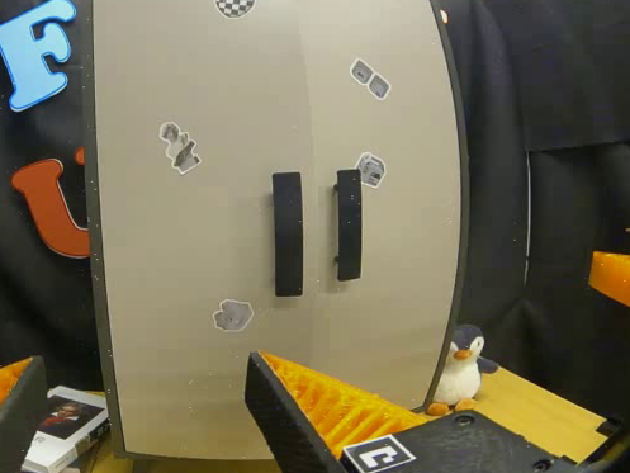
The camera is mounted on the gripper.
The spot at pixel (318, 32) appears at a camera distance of 0.45 meters.
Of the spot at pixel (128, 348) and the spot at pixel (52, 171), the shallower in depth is the spot at pixel (128, 348).
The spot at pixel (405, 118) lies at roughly 0.51 meters from the camera.
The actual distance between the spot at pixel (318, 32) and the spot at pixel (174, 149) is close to 0.24 meters.
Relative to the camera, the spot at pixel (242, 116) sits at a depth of 0.43 meters.
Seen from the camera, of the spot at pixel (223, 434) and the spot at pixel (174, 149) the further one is the spot at pixel (223, 434).
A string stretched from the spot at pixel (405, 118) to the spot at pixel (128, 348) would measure 0.48 meters.
